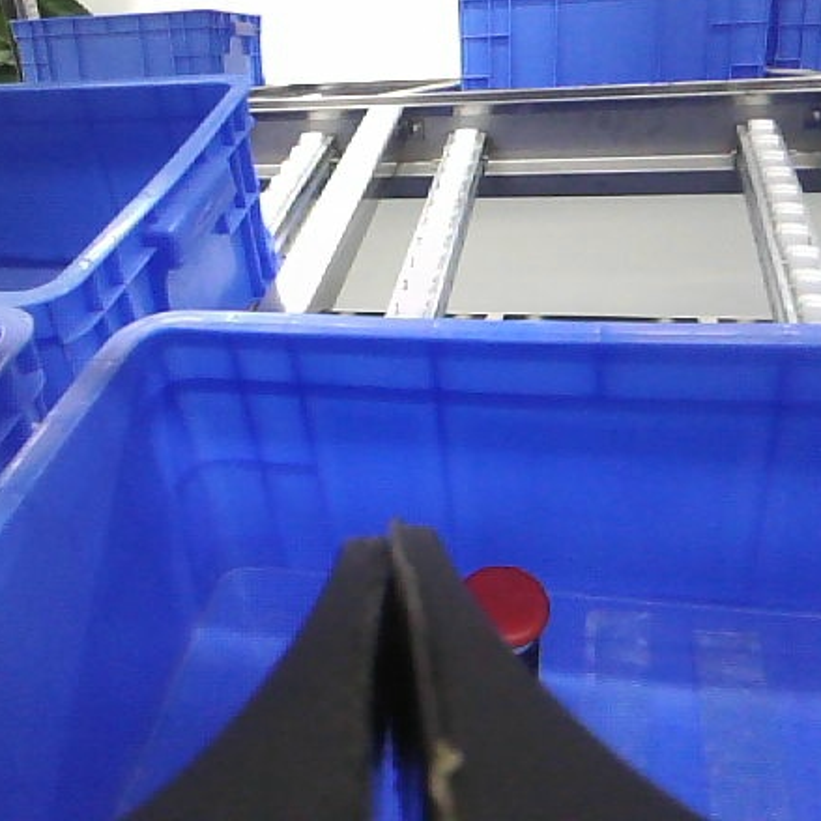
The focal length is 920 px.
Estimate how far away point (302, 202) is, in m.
0.958
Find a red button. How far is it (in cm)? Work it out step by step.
Pixel: (513, 597)
Edge pixels: (490, 567), (539, 635)
Apparent span = √((539 - 490)² + (635 - 567)²) = 84 px
Actual span ≈ 3.4 cm
Distance from the camera = focal length × actual span / apparent span = 920 × 3.4 / 84 = 37.2 cm
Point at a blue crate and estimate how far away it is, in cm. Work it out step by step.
Pixel: (670, 21)
Edge pixels: (460, 31), (766, 18)
Apparent span = √((766 - 460)² + (31 - 18)²) = 306 px
Actual span ≈ 42.9 cm
Distance from the camera = focal length × actual span / apparent span = 920 × 42.9 / 306 = 129.0 cm
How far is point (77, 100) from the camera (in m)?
0.733
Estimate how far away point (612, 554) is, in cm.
44.2
